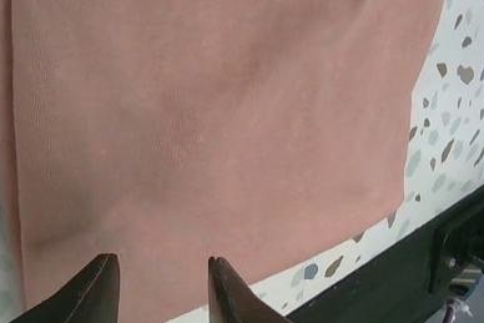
To get my fingers lined up with the pink fabric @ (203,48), which way and how far do I move sideways?
0.6 in right.

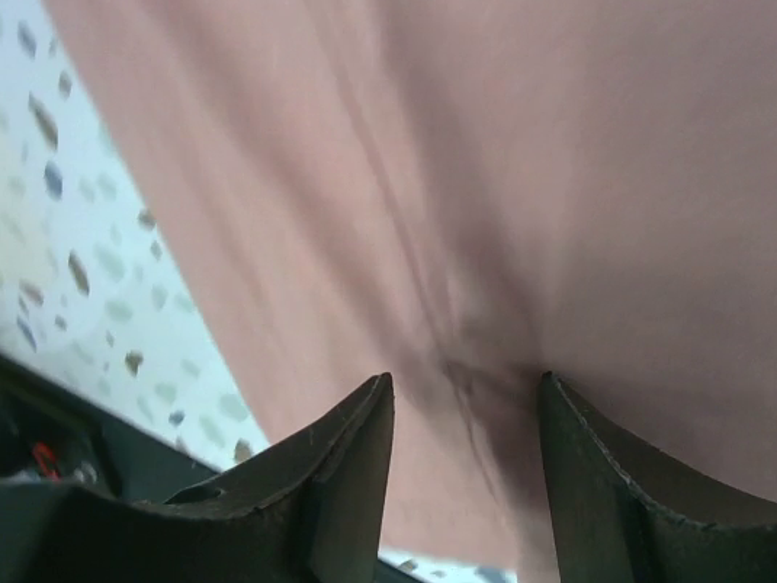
To get my fingers lined up with the pink fabric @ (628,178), which way and how far do I move sideways?
[A] 1.4 in left [B] 1.4 in right
[B]

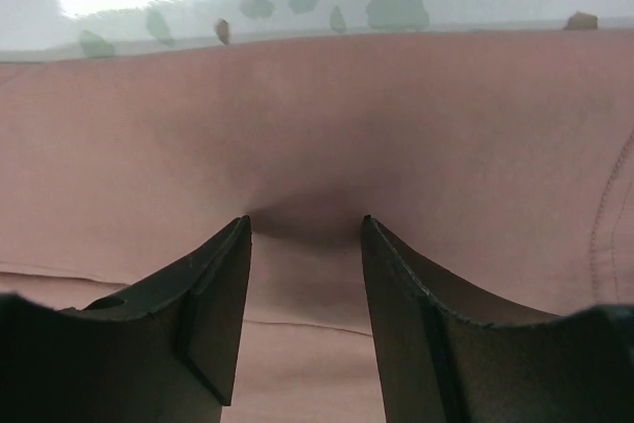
To get my fingers lined up with the pink fabric @ (482,143), which way and how far do I move sideways?
[A] 2.3 in left [B] 2.3 in right
[B]

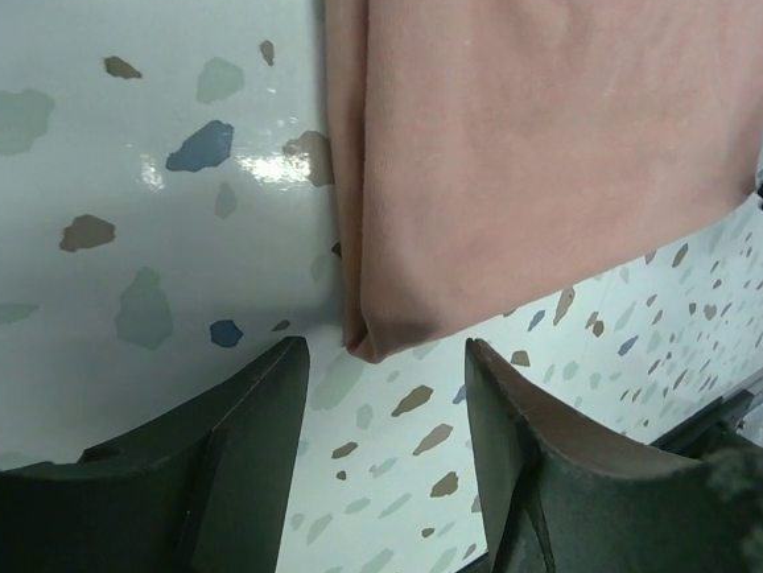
To get my fingers lined up with the pink fabric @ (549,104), which way and how far do I move sideways?
[A] 2.0 in right [B] 2.0 in left
[A]

